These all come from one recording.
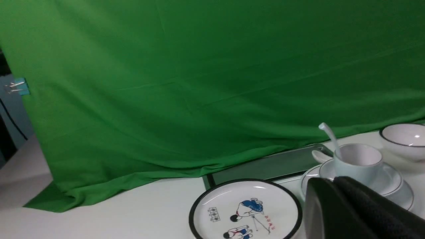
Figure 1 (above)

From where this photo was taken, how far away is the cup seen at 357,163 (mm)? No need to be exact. Approx. 511 millimetres.
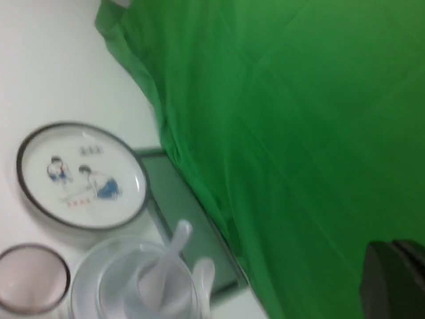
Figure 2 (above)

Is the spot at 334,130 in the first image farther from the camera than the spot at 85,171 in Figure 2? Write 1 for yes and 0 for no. 1
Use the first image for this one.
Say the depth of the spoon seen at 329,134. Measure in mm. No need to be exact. Approx. 481 millimetres.
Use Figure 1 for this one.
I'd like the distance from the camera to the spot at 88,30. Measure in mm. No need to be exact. Approx. 566 millimetres.
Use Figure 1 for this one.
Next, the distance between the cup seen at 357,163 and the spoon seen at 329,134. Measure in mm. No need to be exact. Approx. 81 millimetres.
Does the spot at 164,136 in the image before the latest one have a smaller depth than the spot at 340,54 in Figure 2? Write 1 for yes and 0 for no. 0
